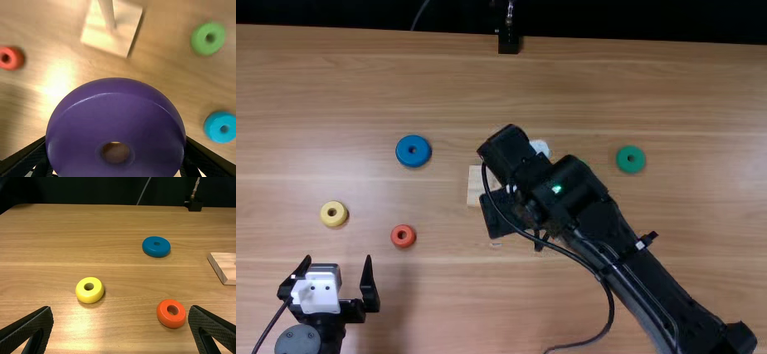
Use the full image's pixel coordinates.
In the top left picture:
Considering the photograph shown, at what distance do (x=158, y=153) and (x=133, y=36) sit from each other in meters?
0.206

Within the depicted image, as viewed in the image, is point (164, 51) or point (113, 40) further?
point (164, 51)

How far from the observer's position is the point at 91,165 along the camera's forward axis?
0.237 ft

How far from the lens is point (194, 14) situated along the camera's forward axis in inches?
9.79

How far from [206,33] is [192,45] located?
28mm

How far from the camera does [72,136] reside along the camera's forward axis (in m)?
0.067

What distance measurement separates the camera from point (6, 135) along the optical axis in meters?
0.295

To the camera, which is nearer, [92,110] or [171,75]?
[92,110]

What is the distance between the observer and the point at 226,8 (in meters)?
0.246

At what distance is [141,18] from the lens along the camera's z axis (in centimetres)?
25.0

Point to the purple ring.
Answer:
[114, 118]

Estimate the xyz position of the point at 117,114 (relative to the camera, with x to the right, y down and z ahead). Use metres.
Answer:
(0.001, 0.011, 0.064)

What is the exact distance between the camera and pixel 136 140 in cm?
6.8

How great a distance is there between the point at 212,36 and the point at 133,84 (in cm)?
24.8

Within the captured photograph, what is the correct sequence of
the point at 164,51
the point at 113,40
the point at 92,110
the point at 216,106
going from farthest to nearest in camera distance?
the point at 216,106 > the point at 164,51 > the point at 113,40 > the point at 92,110

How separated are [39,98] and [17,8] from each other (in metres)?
0.164

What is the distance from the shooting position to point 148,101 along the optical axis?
0.063 metres

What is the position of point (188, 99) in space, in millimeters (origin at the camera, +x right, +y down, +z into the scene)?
(143, 20, 279)
